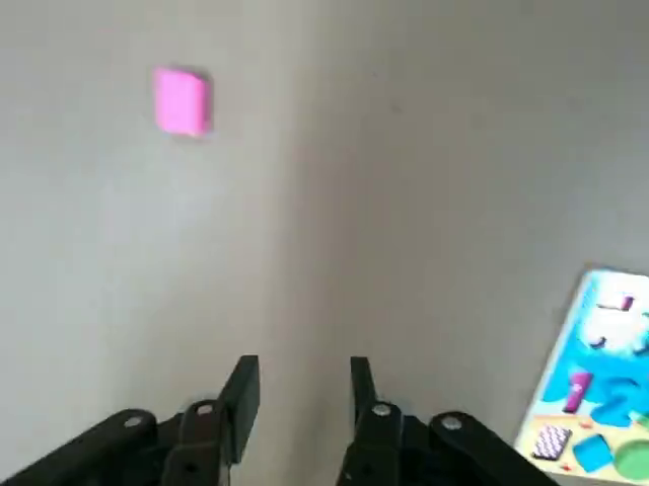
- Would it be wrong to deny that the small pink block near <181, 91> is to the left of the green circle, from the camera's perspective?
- yes
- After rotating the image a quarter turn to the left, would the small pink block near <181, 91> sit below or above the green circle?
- below
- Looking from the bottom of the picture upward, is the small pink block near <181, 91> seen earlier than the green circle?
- no
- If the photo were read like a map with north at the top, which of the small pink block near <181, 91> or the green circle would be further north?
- the small pink block
